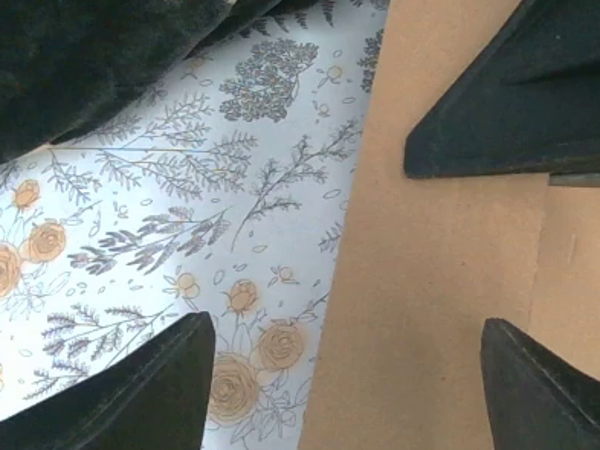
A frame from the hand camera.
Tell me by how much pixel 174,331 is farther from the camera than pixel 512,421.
2.0 cm.

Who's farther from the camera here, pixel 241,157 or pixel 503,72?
Pixel 241,157.

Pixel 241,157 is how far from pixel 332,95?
7.1 cm.

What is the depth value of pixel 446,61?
19.1 cm.

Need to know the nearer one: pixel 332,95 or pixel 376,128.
Pixel 376,128.

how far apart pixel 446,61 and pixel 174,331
11.1 cm.

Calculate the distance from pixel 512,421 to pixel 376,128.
10.4 cm.

